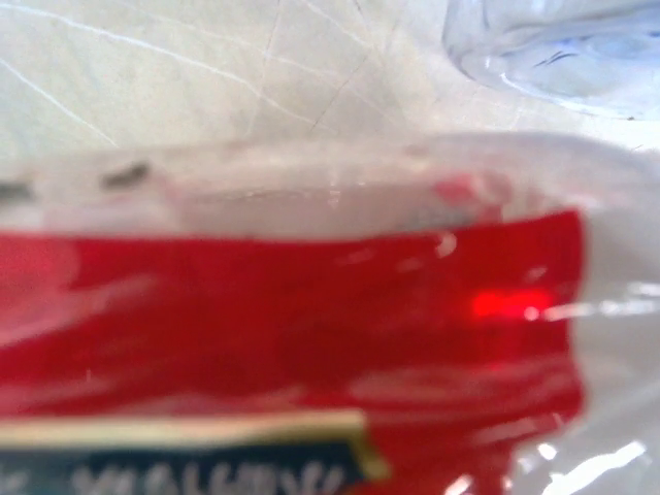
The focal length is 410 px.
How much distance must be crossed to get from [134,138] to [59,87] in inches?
0.63

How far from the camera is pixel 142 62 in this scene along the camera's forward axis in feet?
0.244

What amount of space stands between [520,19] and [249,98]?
5.3 cm

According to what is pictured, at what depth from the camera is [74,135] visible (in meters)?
0.077

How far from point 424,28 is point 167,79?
1.92 inches

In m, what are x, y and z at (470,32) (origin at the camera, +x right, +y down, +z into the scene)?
(0.027, -0.040, 0.075)

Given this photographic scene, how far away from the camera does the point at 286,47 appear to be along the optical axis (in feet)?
0.246

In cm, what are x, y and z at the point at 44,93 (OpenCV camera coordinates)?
(-5.2, -2.9, 7.5)

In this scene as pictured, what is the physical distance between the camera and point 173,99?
0.076m

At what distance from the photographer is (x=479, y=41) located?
76 mm

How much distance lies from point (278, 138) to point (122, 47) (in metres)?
0.033

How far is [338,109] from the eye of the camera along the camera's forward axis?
78 millimetres

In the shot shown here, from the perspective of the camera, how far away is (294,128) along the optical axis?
3.09 inches

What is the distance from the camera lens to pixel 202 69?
0.075m

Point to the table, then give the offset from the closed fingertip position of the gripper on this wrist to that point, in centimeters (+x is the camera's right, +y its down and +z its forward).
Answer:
(155,84), offset (-3.2, -6.6, -1.7)
